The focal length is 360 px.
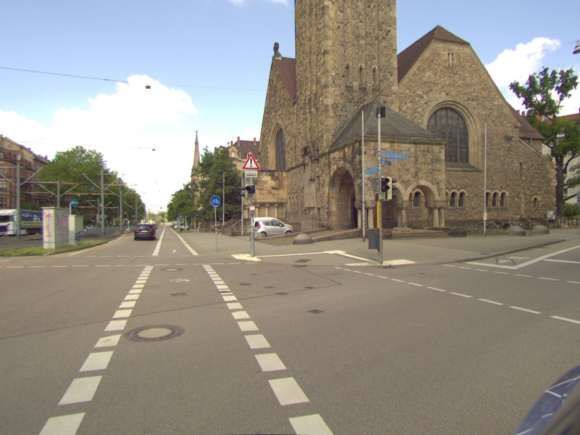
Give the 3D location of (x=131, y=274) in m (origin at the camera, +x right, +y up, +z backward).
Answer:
(-4.71, -1.62, -10.40)

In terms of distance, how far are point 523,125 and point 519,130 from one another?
904 cm

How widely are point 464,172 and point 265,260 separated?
2908 centimetres

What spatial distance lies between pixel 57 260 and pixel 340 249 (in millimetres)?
12630

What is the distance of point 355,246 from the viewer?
19209 mm

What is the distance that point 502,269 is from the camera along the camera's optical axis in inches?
465

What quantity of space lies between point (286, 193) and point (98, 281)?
3115 cm

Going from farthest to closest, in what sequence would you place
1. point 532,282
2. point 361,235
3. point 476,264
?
point 361,235, point 476,264, point 532,282

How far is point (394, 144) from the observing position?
2565 centimetres

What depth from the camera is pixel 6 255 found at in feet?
49.1

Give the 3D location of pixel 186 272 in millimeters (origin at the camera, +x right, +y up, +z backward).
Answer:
(-3181, -1624, -10852)

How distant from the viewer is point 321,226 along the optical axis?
31.1 metres

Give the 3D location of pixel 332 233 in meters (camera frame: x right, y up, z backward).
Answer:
(2.80, -1.02, -24.11)

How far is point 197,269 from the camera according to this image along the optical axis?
11682 mm

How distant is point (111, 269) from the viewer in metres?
11.5

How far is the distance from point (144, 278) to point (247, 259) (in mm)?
6002

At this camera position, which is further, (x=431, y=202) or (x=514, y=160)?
(x=514, y=160)

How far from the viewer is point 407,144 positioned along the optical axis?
26016 millimetres

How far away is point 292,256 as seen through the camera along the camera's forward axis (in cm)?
1575

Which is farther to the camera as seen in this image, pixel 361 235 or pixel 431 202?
pixel 431 202

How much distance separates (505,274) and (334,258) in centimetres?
632

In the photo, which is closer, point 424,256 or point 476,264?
point 476,264

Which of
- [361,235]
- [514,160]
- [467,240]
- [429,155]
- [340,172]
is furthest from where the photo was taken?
[514,160]
